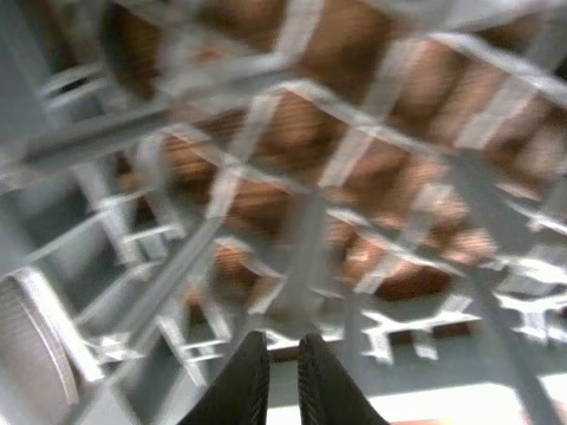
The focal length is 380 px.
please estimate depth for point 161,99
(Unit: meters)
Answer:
0.156 meters or so.
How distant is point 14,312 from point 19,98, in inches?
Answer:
Straight line: 3.1 inches.
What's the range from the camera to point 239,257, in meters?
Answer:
Close to 0.186 meters.
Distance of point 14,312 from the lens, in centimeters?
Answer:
The camera is 12.8 centimeters from point 14,312.
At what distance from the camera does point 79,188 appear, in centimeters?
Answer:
About 16.4 centimeters from the camera.
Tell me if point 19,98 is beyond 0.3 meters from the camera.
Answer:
no
